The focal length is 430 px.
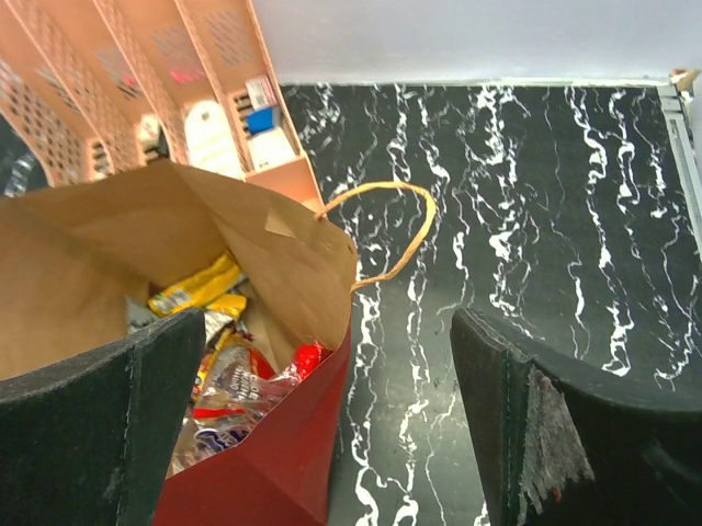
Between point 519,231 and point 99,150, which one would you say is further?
point 99,150

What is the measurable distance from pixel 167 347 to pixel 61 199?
27.8 centimetres

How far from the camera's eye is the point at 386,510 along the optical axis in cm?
43.2

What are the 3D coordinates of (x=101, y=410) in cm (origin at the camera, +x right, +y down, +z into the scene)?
(-4.9, 2.8, 8.4)

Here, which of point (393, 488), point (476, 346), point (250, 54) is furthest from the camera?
point (250, 54)

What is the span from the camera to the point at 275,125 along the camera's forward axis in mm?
641

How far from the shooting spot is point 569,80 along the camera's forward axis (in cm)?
66.3

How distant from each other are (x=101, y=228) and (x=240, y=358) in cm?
16.8

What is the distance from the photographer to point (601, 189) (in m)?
0.573

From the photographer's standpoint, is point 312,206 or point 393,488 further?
point 312,206

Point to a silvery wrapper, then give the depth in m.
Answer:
(230, 378), 0.370 m

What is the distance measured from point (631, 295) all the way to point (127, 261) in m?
0.561

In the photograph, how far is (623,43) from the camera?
62.1 cm

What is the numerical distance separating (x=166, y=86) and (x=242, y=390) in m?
0.514

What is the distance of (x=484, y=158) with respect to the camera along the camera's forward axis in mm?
614

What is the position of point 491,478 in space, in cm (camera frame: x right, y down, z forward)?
(3.7, 5.6, 11.3)

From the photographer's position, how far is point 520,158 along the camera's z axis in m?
0.608

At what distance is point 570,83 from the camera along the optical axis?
0.660 m
